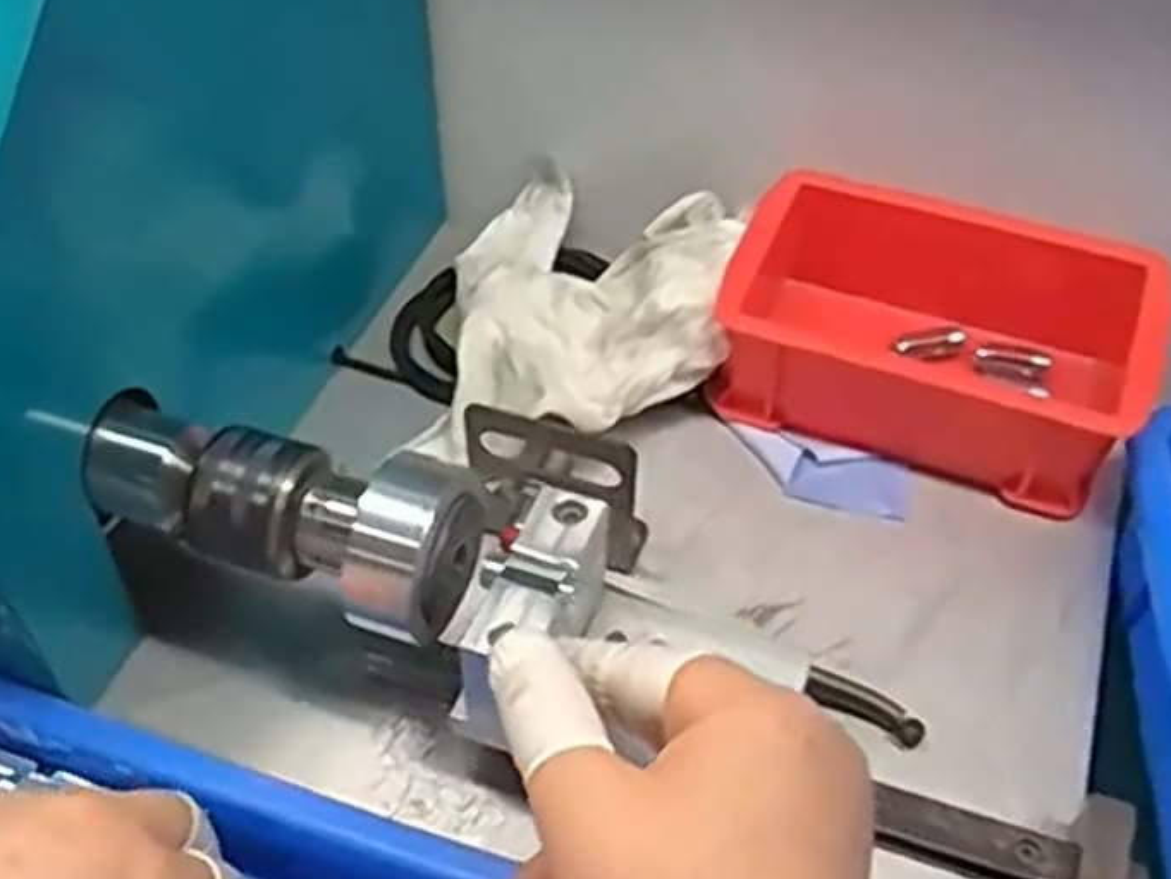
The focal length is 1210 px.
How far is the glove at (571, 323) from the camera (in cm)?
48.9
